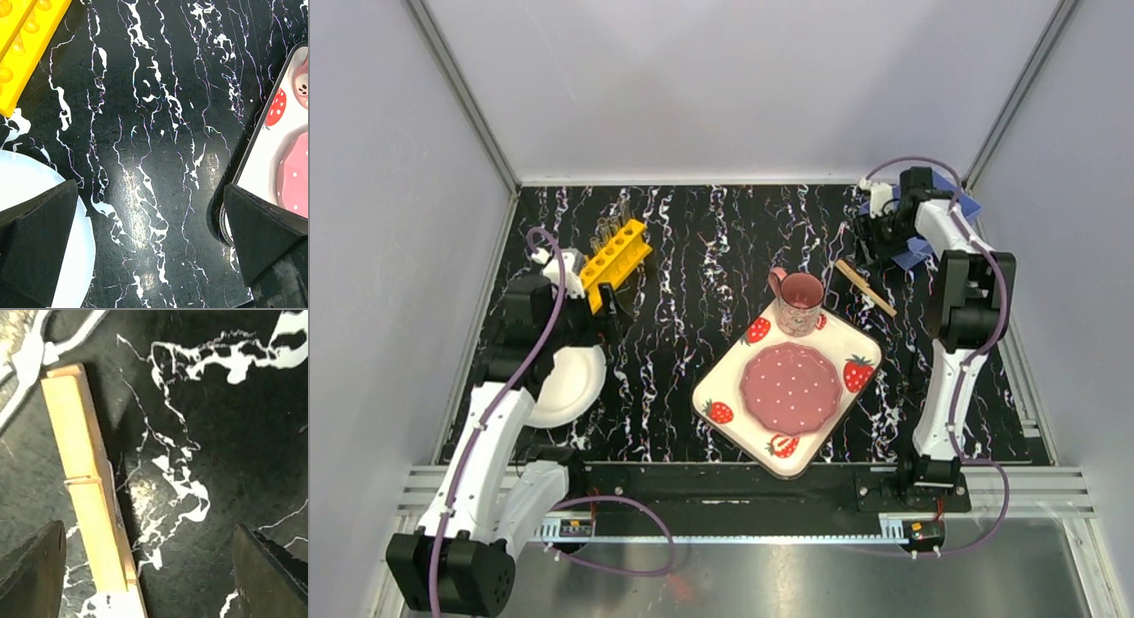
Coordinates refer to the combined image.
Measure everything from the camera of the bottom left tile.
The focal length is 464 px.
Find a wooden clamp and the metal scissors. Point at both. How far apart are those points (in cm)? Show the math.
Wooden clamp: at (90, 476), depth: about 17.0 cm
Metal scissors: at (23, 362), depth: about 17.6 cm
Gap in the image plane: about 5.1 cm
Depth gap = 17.6 - 17.0 = 0.6 cm
Straight-line distance = sqrt(gap in the image plane^2 + depth gap^2) = sqrt(5.1^2 + 0.6^2) = 5.1 cm
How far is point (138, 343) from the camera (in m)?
0.166
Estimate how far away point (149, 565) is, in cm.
19.7
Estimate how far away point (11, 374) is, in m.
0.179
